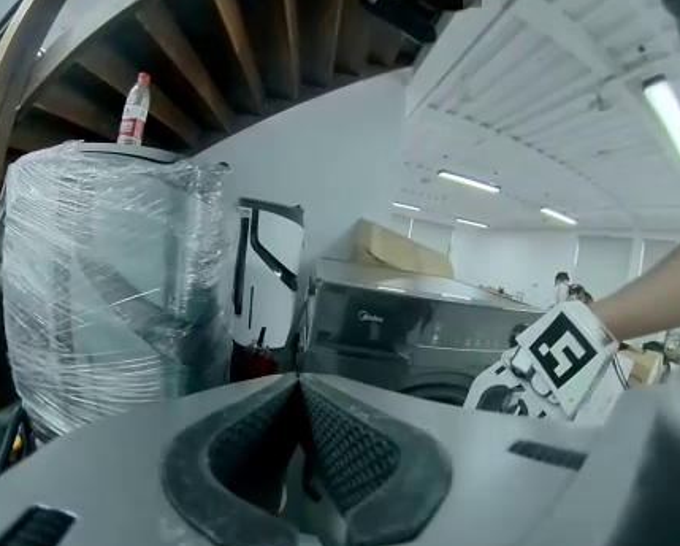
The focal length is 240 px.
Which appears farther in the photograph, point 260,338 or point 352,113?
point 352,113

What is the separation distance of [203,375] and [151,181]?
0.495m

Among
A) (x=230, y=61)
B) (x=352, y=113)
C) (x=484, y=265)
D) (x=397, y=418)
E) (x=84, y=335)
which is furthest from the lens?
(x=484, y=265)

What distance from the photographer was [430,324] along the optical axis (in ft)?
1.508

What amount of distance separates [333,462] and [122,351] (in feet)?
1.792

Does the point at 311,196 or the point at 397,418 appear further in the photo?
the point at 311,196

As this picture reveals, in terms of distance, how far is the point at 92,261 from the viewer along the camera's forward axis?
0.330 metres

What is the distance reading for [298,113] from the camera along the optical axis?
155.3cm

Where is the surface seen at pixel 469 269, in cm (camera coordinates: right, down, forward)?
(336.5, -7.9, 603.2)

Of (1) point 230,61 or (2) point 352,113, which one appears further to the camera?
(2) point 352,113

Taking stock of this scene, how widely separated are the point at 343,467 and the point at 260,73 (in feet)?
5.855

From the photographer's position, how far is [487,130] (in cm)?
246.8

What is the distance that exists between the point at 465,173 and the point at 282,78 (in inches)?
140.03

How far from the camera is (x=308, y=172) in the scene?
166.7 cm

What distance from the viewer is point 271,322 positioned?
49.01 inches

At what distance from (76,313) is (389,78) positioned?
2.336 meters

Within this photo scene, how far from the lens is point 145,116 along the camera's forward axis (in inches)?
16.80

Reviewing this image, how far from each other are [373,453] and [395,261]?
120.2 centimetres

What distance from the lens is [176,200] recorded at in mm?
416

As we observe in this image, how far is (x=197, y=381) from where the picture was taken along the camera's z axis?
515mm

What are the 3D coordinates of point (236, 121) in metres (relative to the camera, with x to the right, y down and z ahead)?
(-0.724, -1.127, 1.463)

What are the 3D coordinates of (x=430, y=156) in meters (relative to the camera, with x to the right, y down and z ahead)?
(1.461, -1.789, 3.507)

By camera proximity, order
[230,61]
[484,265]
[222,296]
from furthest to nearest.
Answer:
1. [484,265]
2. [230,61]
3. [222,296]
